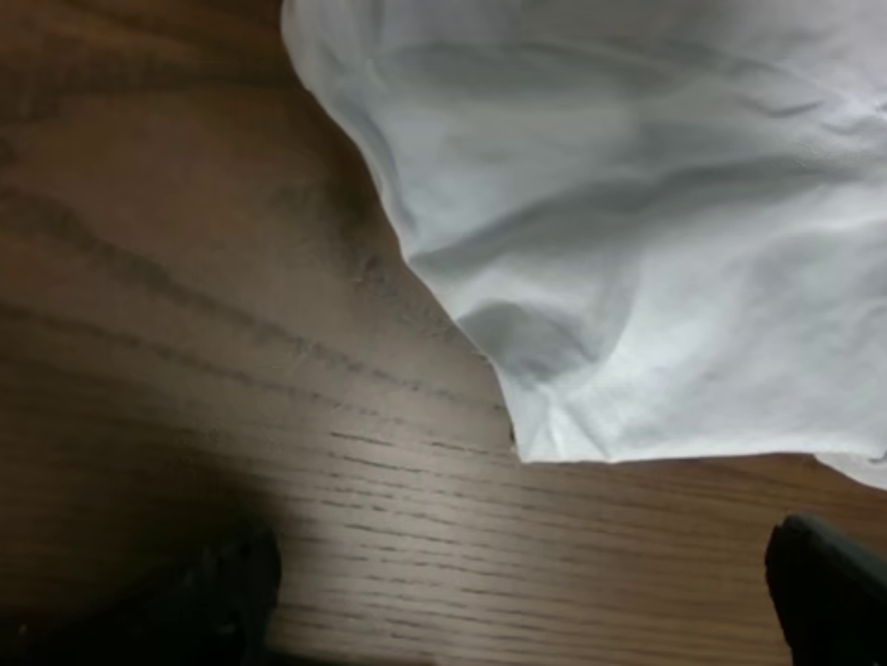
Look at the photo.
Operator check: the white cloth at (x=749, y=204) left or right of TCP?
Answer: right
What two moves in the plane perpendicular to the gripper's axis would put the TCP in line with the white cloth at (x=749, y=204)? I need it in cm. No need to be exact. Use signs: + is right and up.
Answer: 7, 3
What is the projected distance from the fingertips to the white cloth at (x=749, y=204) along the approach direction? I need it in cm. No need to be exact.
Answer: 10
